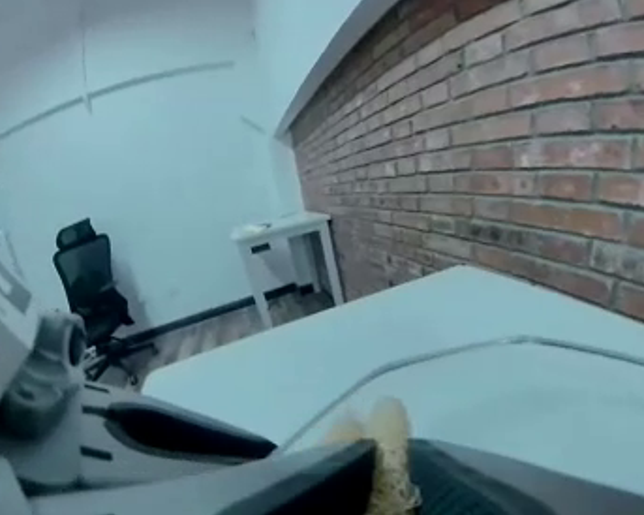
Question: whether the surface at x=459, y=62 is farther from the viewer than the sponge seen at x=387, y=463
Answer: Yes

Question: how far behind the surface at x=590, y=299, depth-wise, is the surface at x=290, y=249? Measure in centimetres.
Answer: 217.7 centimetres

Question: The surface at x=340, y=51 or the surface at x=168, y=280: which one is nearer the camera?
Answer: The surface at x=340, y=51

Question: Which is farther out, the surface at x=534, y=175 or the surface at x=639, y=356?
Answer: The surface at x=534, y=175

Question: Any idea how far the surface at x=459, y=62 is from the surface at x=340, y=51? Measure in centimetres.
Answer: 54.8 centimetres

